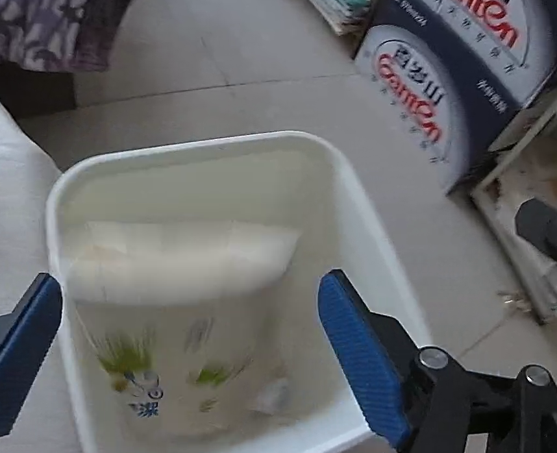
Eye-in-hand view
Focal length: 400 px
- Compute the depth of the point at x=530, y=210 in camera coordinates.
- About 0.155 m.
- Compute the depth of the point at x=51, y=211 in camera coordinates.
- About 0.216 m.
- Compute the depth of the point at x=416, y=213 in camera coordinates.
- About 0.681 m.
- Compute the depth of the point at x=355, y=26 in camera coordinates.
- About 0.791 m.
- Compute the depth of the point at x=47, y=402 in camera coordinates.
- About 0.172 m.
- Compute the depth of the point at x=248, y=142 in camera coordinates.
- About 0.291 m.
